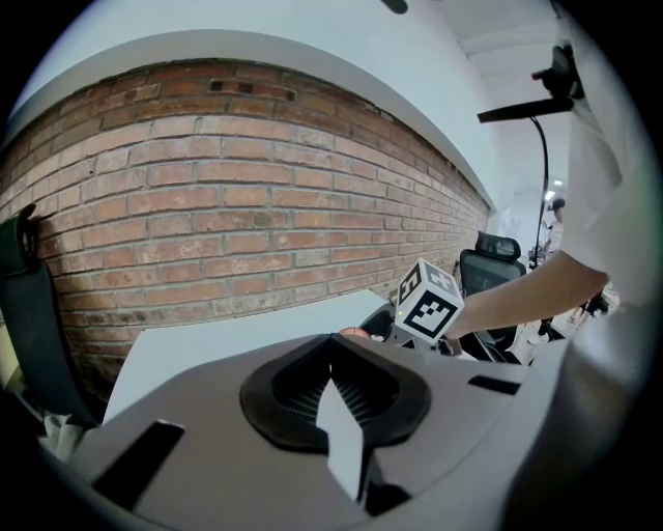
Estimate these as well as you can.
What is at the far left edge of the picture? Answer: It is a black office chair.
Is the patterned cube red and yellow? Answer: No, it's black and white.
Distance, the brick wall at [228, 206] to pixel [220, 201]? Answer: roughly 24 millimeters
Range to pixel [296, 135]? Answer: roughly 348 millimeters
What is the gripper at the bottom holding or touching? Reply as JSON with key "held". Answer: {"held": "a thin, flat white piece"}
